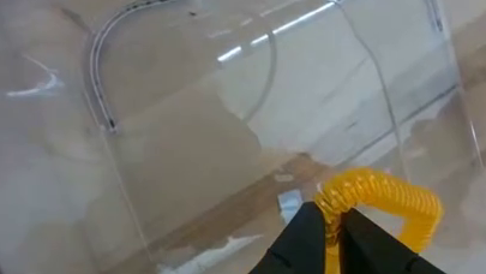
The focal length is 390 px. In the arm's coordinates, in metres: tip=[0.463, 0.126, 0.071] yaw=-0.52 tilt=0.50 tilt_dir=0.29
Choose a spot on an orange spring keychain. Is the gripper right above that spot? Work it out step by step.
Orange spring keychain: at (384, 196)
Going straight down, the gripper lands at: (280, 203)
Gap right in the image ≈ 0.014 m
Gap up in the image ≈ 0.007 m
Image right, in the arm's axes = (cos(yaw), sin(yaw)) = (cos(-0.52), sin(-0.52)) = (0.868, -0.497)
Image up, in the arm's axes = (-sin(yaw), cos(yaw)) = (0.497, 0.868)
Move = gap right × image right + gap up × image up = 0.014 × (0.868, -0.497) + 0.007 × (0.497, 0.868) = (0.016, -0.001) m
Goal = tip + move = (0.463, 0.126) + (0.016, -0.001) = (0.479, 0.125) m
Distance to move = √(0.016² + (-0.001)²) = 0.016 m
Lined up (within 0.02 m)? 0.016 < 0.02, so yes
